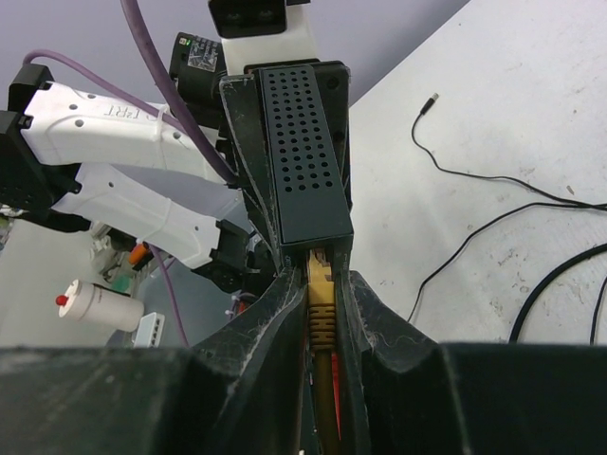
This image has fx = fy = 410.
Can you estimate how far the switch near (304, 153) is from the yellow plug near (321, 299)? A rough figure will do.

63mm

Which one is less deep in the scene, the switch near (304, 153) or the yellow plug near (321, 299)?

the yellow plug

For this photo, is the spot at (598, 93) or the spot at (584, 415) closer to the camera?

the spot at (584, 415)

Guess how far the spot at (31, 189) is from the lens. A rough figure will do.

422mm

How far off is the spot at (286, 320) from whoever took this picture? A rough figure will do.

92mm

I'm trying to tell which is farther from the camera, the spot at (280, 359) or the spot at (1, 265).

the spot at (1, 265)

From the viewpoint of this shot, is the spot at (536, 128) under 360mm away?

no

If I drew a straight line from the spot at (1, 265) to the spot at (286, 320), how long would it be? A rough figure will do.

2883mm

